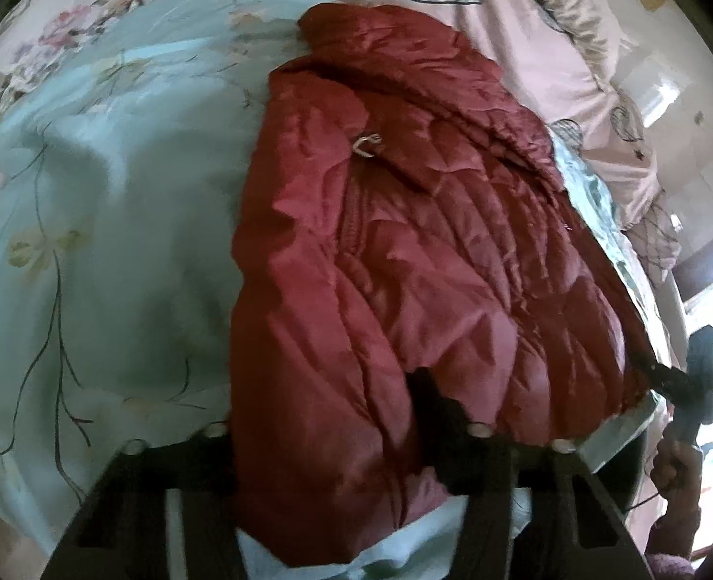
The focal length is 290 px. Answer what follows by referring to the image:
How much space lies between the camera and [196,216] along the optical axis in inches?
5.67

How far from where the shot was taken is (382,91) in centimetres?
24.5

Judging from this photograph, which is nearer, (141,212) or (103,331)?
(103,331)

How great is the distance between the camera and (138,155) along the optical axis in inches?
5.50

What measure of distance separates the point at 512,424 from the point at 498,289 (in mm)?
103

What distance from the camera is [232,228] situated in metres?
0.151

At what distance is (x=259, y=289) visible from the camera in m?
0.094

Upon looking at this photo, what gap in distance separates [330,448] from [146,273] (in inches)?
4.75

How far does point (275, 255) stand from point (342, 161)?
0.111m

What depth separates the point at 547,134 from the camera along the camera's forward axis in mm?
370

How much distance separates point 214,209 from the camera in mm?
151

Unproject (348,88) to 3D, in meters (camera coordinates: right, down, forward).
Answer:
(-0.006, -0.194, 0.236)

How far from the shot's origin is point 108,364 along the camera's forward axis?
0.096 m

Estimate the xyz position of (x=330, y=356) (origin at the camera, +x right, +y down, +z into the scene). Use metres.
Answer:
(-0.008, 0.020, 0.088)

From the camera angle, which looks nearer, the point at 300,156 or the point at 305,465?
the point at 305,465

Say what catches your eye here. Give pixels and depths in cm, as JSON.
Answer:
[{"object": "dark red quilted jacket", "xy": [409, 252], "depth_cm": 16.2}, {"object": "bed", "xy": [98, 223], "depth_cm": 11.4}]

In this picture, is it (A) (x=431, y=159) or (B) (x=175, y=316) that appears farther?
(A) (x=431, y=159)

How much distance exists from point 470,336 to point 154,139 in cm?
23.8
